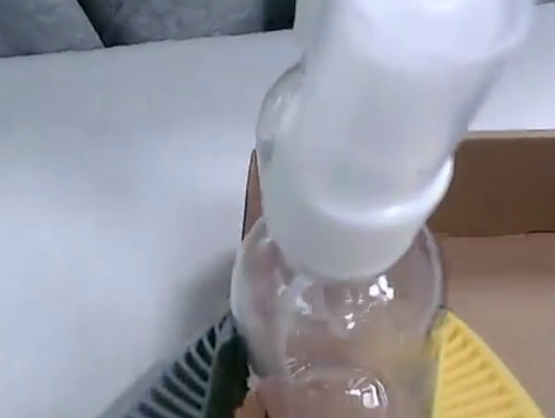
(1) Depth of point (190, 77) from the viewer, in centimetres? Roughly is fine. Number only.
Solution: 32
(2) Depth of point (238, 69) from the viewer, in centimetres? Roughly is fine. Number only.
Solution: 32
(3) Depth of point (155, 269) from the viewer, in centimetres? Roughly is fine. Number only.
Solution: 23
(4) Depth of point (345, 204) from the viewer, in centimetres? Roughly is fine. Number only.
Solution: 8
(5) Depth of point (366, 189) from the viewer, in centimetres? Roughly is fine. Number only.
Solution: 8
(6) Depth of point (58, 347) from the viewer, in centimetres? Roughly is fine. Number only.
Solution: 21
